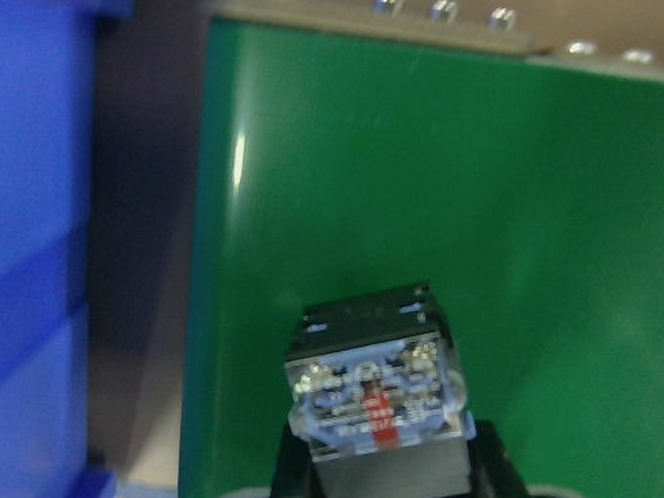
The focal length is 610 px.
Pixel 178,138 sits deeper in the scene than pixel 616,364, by 5.3 cm.
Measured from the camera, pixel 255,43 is 14.9 cm away.
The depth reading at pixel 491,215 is 16.1 cm.
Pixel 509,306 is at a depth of 16.6 cm.
